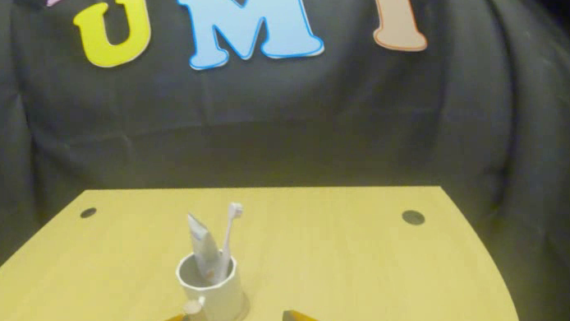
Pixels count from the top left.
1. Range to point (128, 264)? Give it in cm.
The camera is 39.8 cm from point (128, 264).
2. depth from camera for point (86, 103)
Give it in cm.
Looks like 80.6 cm.
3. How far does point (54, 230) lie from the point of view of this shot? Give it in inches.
About 20.7 in from the camera.
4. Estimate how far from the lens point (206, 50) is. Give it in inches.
I'd say 26.3 in.
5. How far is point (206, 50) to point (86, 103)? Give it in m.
Roughly 0.539 m.
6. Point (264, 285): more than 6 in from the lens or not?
Yes.
